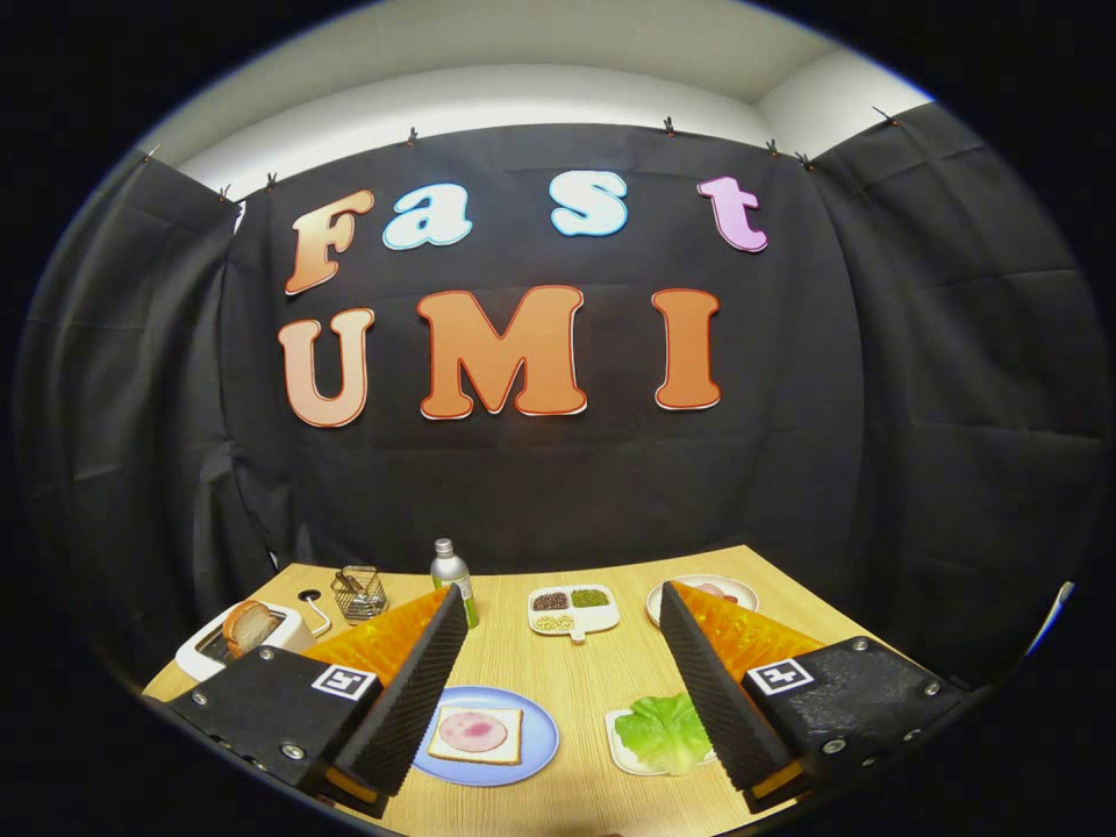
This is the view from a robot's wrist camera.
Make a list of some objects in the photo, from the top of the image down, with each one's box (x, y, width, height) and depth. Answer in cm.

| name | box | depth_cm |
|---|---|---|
| light blue letter | [549, 171, 79, 65] | 73.1 |
| purple letter | [698, 177, 69, 75] | 73.2 |
| light blue letter | [382, 183, 90, 67] | 72.9 |
| orange letter | [285, 189, 88, 106] | 72.7 |
| orange letter | [417, 286, 170, 134] | 77.6 |
| orange letter | [651, 289, 69, 121] | 80.6 |
| orange letter | [278, 309, 96, 119] | 78.3 |
| green bottle | [430, 538, 49, 90] | 54.3 |
| black wire basket | [331, 565, 57, 59] | 52.5 |
| white divided tray | [527, 584, 93, 59] | 58.4 |

